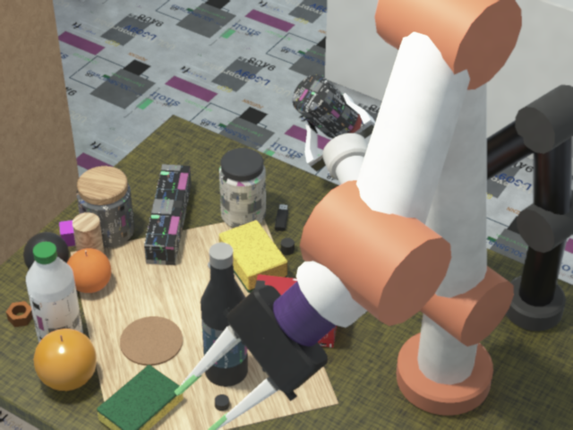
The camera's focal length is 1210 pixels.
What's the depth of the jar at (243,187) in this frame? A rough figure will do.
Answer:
About 6 ft.
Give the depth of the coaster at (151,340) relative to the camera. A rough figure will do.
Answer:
About 6 ft.
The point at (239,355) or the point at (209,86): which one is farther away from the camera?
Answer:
The point at (209,86).
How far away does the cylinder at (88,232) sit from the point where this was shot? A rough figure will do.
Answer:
About 6 ft.
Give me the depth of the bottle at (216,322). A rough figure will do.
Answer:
About 5 ft.
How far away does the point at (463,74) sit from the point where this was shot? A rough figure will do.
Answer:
About 4 ft.
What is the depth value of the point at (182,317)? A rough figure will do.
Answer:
About 6 ft.
